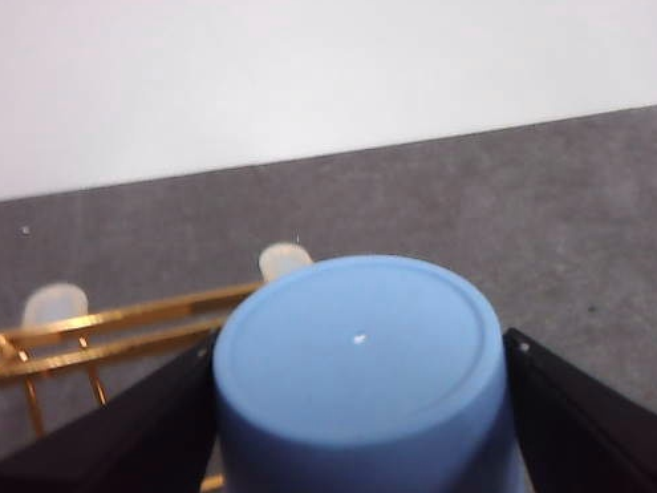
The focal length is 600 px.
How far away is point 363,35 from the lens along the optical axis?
21.94 inches

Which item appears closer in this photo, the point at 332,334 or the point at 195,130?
the point at 332,334

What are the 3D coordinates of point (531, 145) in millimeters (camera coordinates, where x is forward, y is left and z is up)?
(633, -218, 108)

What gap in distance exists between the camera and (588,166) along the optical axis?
0.59 meters

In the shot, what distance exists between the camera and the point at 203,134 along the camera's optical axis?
0.57m

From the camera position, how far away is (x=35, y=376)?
0.15 meters

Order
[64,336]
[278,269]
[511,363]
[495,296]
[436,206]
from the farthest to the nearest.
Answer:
[436,206] > [495,296] > [278,269] > [64,336] > [511,363]

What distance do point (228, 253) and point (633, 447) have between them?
0.42 meters

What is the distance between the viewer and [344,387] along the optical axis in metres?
0.10

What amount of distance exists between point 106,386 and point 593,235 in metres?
0.39

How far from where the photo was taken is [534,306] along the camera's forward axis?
42.6 centimetres

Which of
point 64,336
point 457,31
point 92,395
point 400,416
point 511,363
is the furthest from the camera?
point 457,31

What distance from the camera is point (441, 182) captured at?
570 millimetres

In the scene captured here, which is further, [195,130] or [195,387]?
[195,130]

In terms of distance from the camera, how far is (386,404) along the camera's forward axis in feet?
0.32

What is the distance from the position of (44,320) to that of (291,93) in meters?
0.41

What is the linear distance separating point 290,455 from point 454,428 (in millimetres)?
27

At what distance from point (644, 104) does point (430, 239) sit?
1.317 ft

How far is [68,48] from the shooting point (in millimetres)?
493

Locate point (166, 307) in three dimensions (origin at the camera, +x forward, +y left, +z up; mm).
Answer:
(174, 46, -17)

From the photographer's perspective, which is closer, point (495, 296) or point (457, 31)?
point (495, 296)

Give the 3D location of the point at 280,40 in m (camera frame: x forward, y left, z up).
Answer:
(0.538, 0.043, 0.184)

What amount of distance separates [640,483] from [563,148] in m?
0.60
